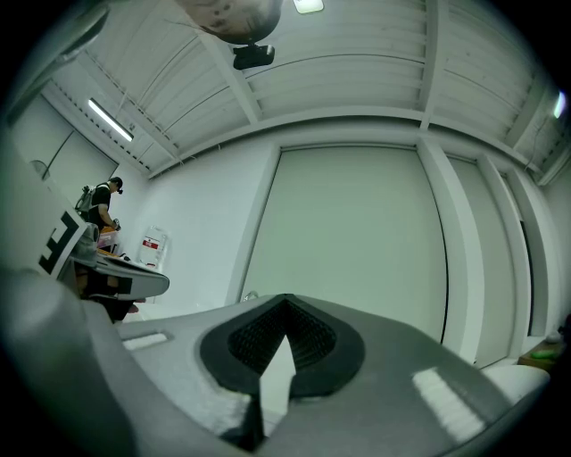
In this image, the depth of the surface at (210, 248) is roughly 103 centimetres.
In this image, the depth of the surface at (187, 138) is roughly 178 centimetres.
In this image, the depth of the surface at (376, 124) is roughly 104 centimetres.
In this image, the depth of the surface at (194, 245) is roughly 111 centimetres.
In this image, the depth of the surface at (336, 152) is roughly 127 centimetres.
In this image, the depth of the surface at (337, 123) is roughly 119 centimetres.
